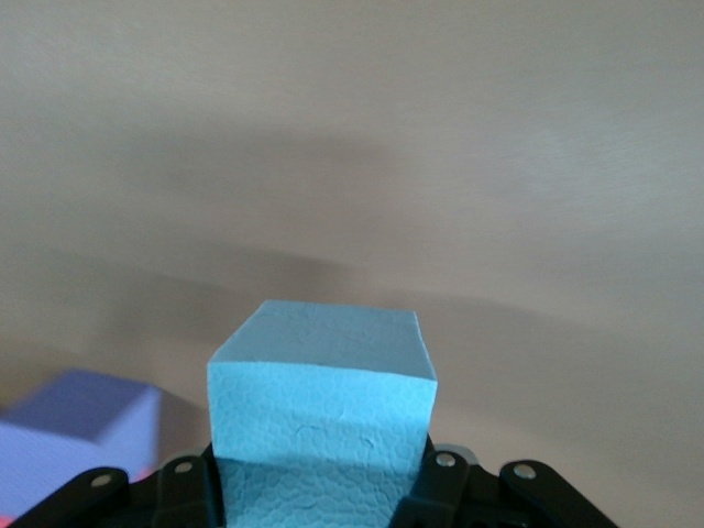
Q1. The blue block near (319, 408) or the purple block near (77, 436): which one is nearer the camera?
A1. blue block

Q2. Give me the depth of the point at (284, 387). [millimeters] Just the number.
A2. 106

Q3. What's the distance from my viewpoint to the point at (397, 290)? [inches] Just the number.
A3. 9.5

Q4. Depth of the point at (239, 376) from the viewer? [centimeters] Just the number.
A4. 10.6

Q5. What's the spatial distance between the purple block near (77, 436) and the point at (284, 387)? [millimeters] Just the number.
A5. 178

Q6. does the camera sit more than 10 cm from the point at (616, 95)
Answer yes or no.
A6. Yes.

